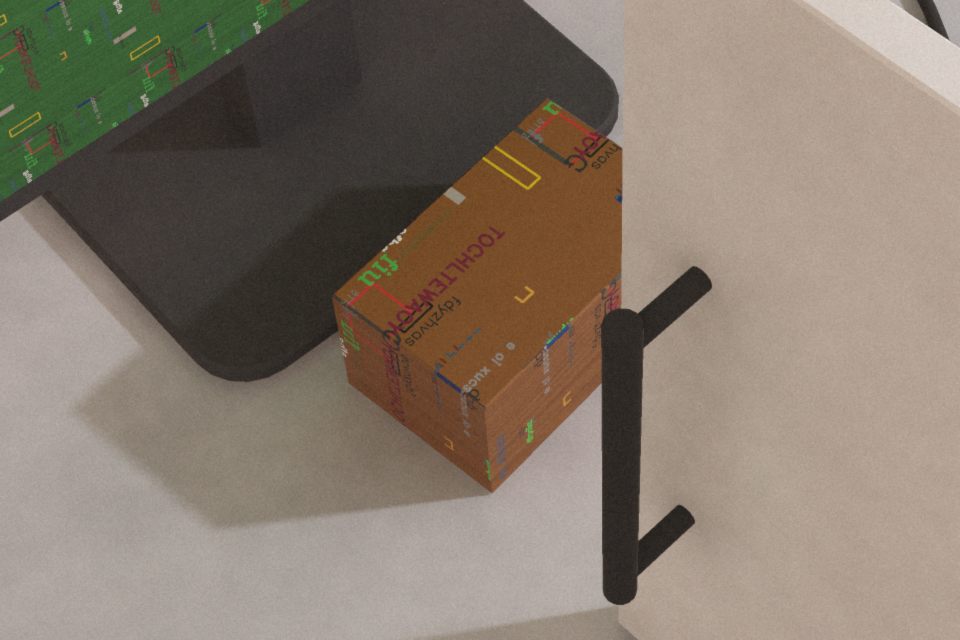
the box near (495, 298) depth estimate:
0.805 m
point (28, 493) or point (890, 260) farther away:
point (28, 493)
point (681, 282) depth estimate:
0.566 m
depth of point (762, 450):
0.610 m
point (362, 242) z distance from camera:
0.889 m
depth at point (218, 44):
0.837 m
